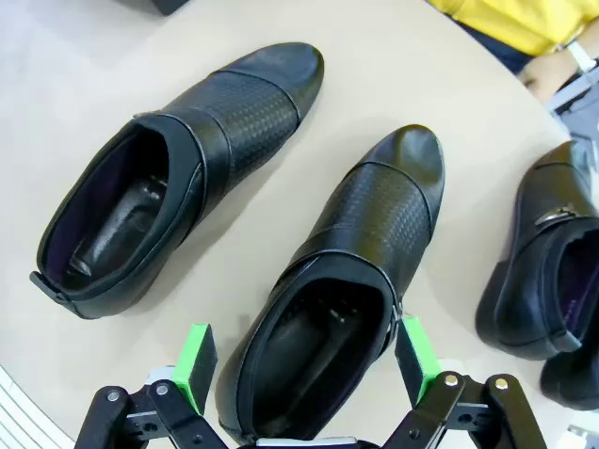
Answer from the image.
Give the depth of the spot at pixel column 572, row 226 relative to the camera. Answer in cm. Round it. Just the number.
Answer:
21
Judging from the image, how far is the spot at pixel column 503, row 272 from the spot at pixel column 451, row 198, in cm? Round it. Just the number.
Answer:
8
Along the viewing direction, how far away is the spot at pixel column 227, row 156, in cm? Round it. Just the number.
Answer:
20
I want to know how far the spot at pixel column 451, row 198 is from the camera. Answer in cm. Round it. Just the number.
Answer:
29
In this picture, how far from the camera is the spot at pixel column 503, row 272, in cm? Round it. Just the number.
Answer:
26
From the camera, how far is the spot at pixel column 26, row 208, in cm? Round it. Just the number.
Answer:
23
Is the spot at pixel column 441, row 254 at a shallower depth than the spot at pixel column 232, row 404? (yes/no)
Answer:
No
